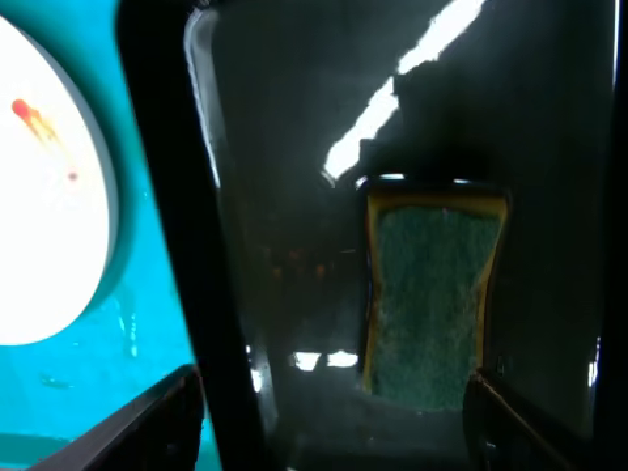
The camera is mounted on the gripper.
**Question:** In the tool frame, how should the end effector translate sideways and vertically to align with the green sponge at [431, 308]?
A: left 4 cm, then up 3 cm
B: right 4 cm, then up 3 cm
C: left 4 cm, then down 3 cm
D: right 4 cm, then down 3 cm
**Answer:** D

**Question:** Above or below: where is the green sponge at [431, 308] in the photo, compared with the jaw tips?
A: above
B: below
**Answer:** A

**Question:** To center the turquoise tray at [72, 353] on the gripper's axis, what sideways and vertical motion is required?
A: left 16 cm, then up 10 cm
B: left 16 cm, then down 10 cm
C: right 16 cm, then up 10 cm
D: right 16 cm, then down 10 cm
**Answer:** B

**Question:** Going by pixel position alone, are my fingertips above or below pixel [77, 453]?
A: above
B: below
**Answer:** A

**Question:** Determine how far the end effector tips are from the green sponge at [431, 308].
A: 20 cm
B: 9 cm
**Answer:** B

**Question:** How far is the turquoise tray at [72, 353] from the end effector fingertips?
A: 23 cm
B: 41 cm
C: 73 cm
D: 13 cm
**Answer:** A

